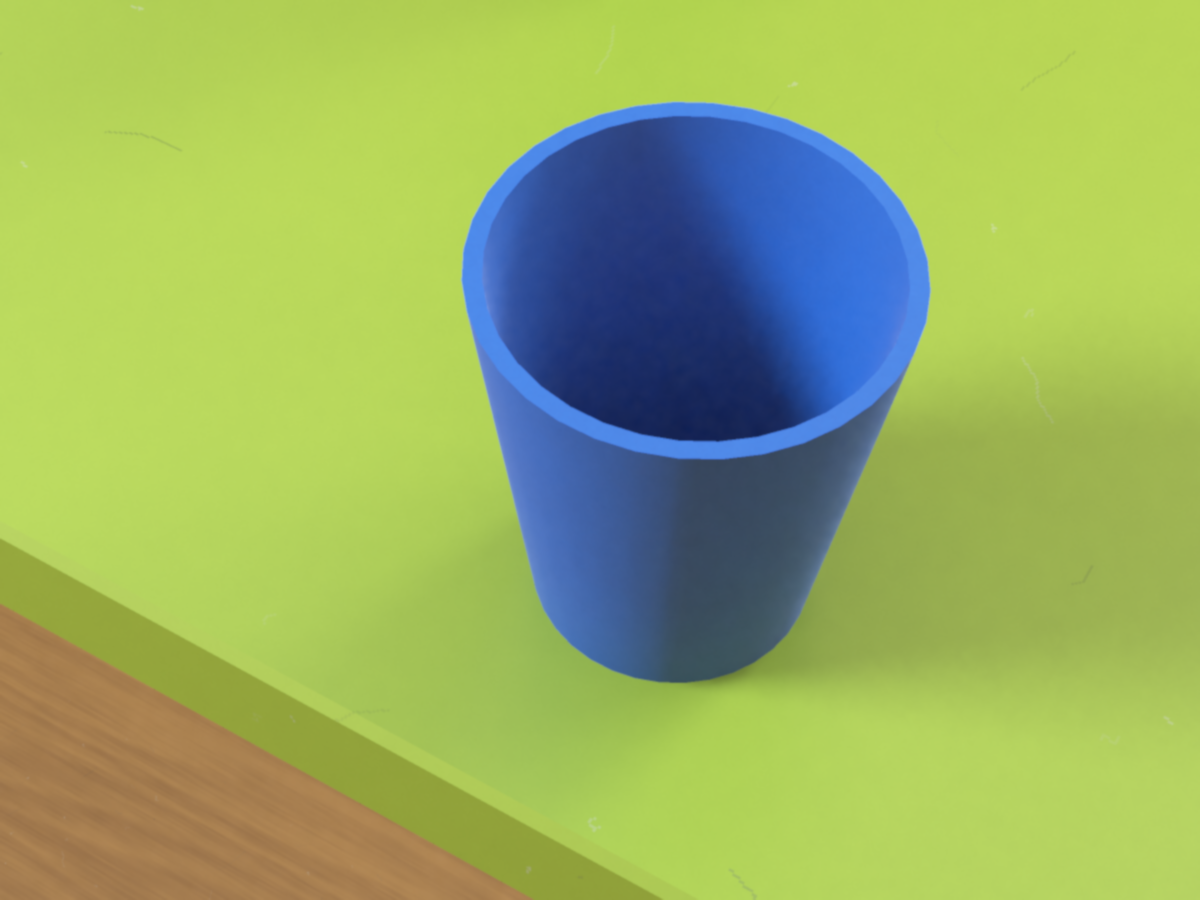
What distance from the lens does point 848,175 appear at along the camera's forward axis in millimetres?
360

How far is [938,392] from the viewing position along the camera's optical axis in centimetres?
43.3

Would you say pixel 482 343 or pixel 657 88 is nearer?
pixel 482 343

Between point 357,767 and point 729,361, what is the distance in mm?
94

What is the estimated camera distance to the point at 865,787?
0.384m

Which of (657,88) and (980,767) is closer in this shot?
(980,767)

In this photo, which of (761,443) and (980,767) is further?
(980,767)

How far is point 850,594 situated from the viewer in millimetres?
407

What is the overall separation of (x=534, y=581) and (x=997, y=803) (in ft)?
0.280

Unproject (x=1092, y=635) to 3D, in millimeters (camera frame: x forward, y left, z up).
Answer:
(403, -84, -32)

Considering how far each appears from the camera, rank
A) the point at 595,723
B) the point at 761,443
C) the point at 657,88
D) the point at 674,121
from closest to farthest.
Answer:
the point at 761,443, the point at 674,121, the point at 595,723, the point at 657,88

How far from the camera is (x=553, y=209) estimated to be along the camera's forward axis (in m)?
0.368

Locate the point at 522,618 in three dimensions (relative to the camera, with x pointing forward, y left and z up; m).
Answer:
(0.402, 0.013, -0.029)

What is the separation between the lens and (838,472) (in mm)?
347

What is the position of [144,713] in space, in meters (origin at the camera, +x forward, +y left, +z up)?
(1.468, 0.283, -0.164)

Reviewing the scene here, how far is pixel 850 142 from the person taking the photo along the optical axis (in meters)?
0.470

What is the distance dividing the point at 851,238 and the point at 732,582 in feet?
0.185

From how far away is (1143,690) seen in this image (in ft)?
1.301

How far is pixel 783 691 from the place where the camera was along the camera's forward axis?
0.395m

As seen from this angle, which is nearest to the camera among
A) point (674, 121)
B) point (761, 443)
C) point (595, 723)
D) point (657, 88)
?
point (761, 443)

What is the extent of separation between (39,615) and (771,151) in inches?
6.36

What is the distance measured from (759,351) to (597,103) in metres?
0.099

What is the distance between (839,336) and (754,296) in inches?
0.72
